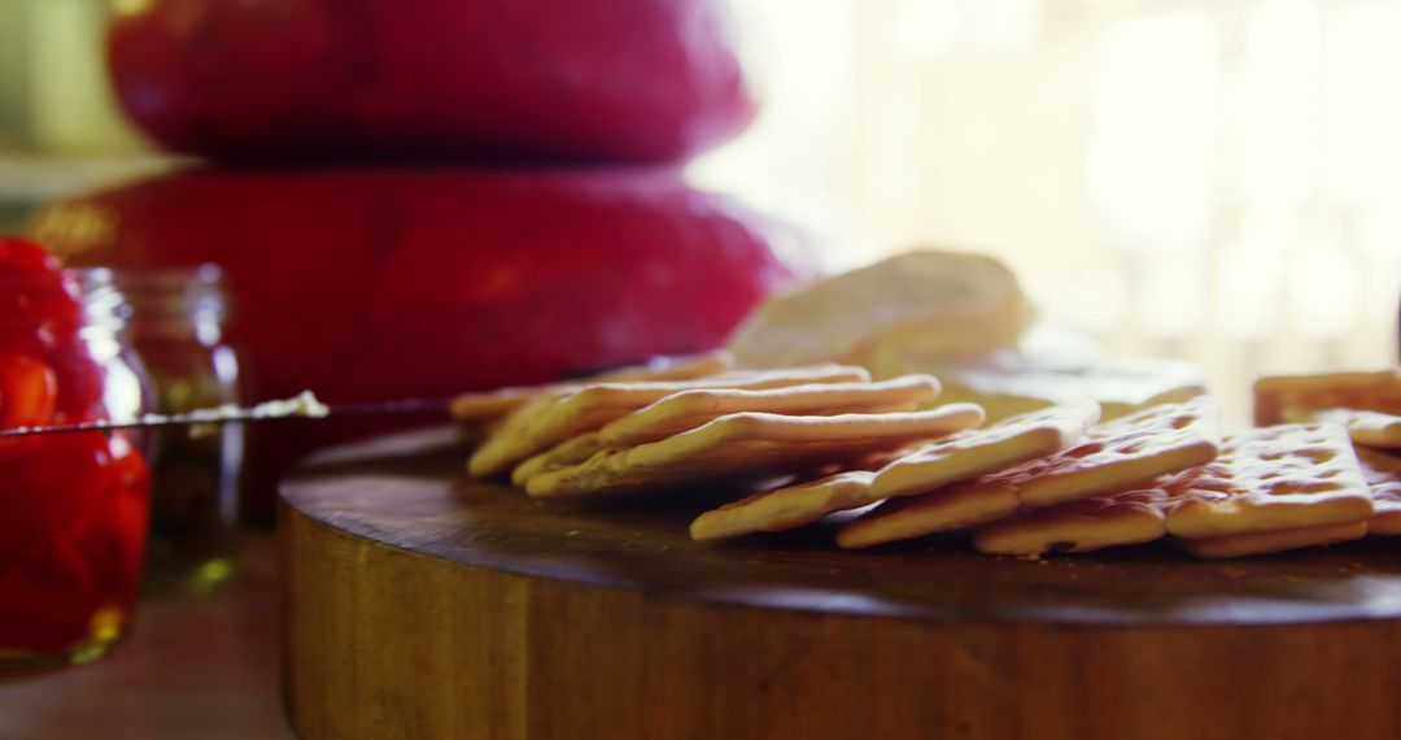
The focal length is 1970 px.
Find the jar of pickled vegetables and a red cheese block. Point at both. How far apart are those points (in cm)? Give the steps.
Jar of pickled vegetables: pixel (187, 451), depth ≈ 56.5 cm
Red cheese block: pixel (439, 275), depth ≈ 61.9 cm
Offset in the image plane ≈ 8.4 cm
Depth offset = 61.9 − 56.5 = 5.4 cm
Straight-line distance = √(offset in the image plane² + depth offset²) = √(8.4² + 5.4²) = 10.0 cm
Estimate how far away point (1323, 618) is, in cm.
37.8
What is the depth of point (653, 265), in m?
0.644
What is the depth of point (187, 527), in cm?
57.0
